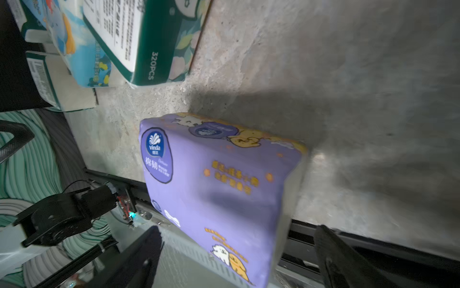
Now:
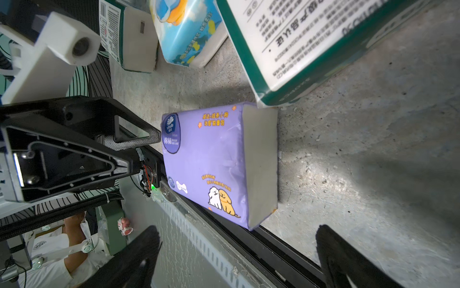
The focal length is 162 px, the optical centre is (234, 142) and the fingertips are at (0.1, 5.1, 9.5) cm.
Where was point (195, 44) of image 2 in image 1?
[101, 64]
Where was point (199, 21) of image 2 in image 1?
[91, 43]
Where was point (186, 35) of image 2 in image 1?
[86, 59]
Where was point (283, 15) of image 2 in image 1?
[111, 13]
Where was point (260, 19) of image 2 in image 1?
[104, 22]
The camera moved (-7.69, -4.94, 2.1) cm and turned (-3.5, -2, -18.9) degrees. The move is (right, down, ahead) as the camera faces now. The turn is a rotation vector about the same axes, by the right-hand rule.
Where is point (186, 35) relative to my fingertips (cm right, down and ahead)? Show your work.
Same point in image 1: (86, 59)
Lens distortion: small
With the camera's turn undone = (86, 59) rotated by (3.5, 2, 18.9) degrees = (127, 5)
Parallax in x = 127 - 186 = -59 px
Pixels from centre = 127 - 234 = -107 px
Depth = (focal length * move right - pixels from centre * move ahead) / parallax = (162 * (-7.69) - (-107) * 2.1) / (-59) = (-1245.78 - (-224.7)) / (-59) = -1021.08 / (-59) = 17.3 cm
Right of the camera: about -5.1 cm
Down from the camera: about -10.7 cm
From the fingertips = (right, down, depth) - fingertips = (-5.1, -10.7, 17.3) - (0.1, 5.1, 9.5) = (-5.2, -15.8, 7.8) cm
Between the fingers? no
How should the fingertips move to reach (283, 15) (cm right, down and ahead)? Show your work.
Same point in image 1: (111, 13)
Lens distortion: small
With the camera's turn undone = (111, 13) rotated by (3.5, 2, 18.9) degrees = (164, -35)
Parallax in x = 164 - 283 = -119 px
Pixels from centre = 164 - 234 = -70 px
Depth = (focal length * move right - pixels from centre * move ahead) / parallax = (162 * (-7.69) - (-70) * 2.1) / (-119) = (-1245.78 - (-147)) / (-119) = -1098.78 / (-119) = 9.2 cm
Right of the camera: about 2.8 cm
Down from the camera: about -6.8 cm
From the fingertips = (right, down, depth) - fingertips = (2.8, -6.8, 9.2) - (0.1, 5.1, 9.5) = (2.7, -11.9, -0.3) cm
Between the fingers? no
